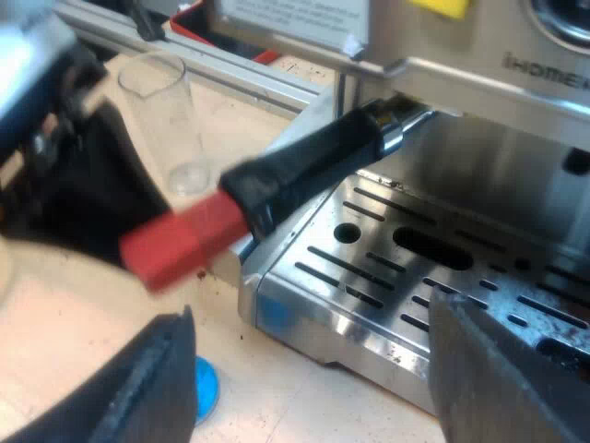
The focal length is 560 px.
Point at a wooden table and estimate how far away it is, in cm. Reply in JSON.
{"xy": [74, 323], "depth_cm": 41.6}
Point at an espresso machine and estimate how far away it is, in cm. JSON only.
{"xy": [479, 83], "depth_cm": 19.1}
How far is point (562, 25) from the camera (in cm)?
16.4
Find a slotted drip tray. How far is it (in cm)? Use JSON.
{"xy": [415, 277], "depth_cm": 36.3}
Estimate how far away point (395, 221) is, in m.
0.395
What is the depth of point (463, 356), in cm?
10.4
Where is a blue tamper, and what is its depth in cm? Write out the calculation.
Position in the image: (205, 388)
Edges: (207, 360), (208, 417)
Size in pixels = √((208 − 207)² + (417 − 360)²) = 57 px
True size ≈ 3.7 cm
Distance from the camera = focal length × true size ÷ size in pixels = 560 × 3.7 ÷ 57 = 36.4 cm
